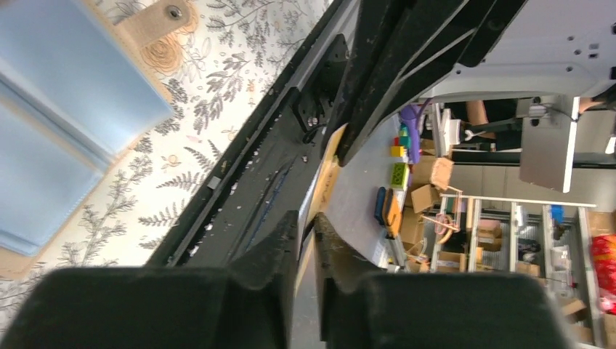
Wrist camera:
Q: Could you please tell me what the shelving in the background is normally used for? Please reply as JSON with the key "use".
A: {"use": "storing items"}
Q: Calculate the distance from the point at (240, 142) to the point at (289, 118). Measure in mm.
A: Looks like 96 millimeters.
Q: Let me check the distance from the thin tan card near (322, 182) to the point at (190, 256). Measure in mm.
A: About 203 millimeters.
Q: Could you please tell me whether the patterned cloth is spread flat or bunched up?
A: Spread flat
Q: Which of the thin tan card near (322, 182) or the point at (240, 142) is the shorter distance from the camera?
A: I'd say the thin tan card near (322, 182).
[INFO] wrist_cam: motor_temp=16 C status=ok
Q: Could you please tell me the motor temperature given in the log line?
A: The motor temperature in the log line is 16 C.
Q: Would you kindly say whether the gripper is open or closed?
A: The gripper is closed on a thin object.
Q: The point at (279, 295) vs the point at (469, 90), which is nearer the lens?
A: Pretty sure it's the point at (279, 295).
